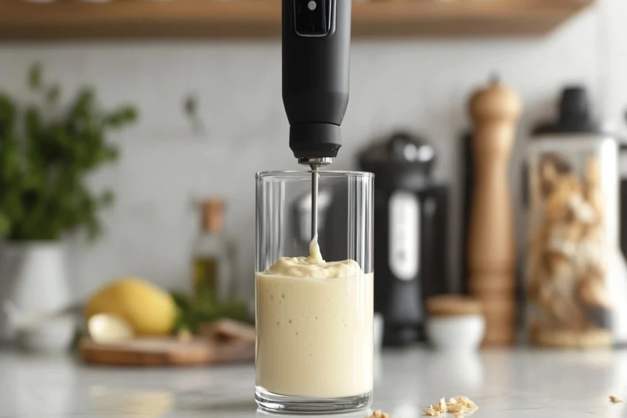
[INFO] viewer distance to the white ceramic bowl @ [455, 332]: 112.8 cm
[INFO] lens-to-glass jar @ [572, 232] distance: 114.5 cm
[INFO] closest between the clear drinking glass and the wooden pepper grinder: The clear drinking glass
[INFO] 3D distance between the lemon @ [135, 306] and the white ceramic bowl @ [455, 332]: 31.8 cm
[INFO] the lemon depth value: 111.4 cm
